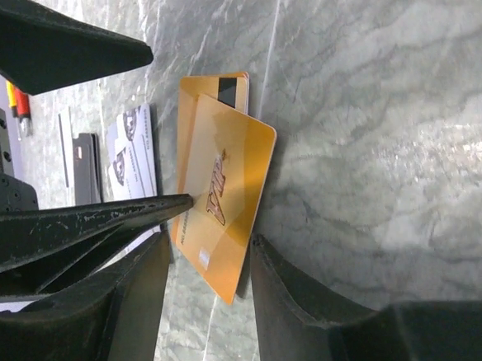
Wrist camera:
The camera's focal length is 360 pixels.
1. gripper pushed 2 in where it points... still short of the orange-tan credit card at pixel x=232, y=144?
No
